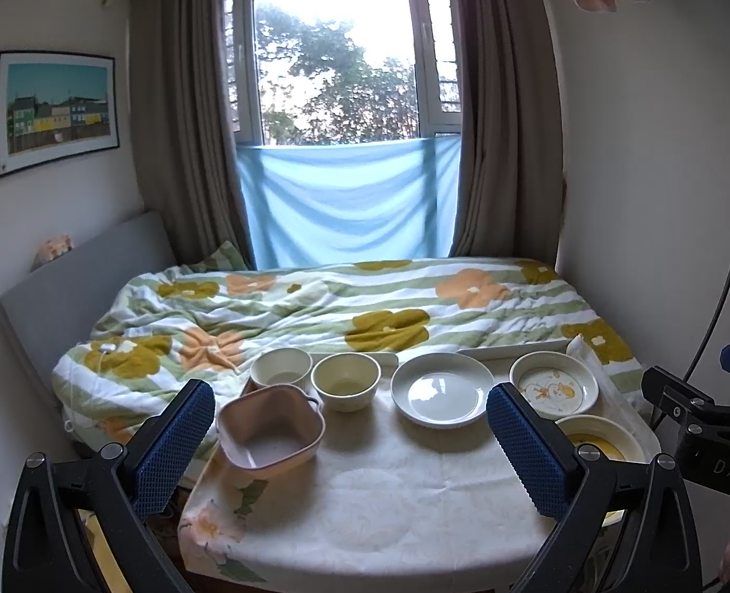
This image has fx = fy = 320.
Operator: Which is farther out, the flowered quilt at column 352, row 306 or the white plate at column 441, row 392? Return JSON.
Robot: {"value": "flowered quilt"}
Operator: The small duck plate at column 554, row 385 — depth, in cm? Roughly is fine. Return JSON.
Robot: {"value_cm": 56}
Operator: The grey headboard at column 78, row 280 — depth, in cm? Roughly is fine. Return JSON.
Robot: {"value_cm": 88}
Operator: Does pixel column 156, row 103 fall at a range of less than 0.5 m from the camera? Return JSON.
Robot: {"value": false}
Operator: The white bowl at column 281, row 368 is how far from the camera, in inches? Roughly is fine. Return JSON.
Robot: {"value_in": 25}
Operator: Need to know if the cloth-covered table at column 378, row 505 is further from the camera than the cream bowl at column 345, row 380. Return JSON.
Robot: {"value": false}
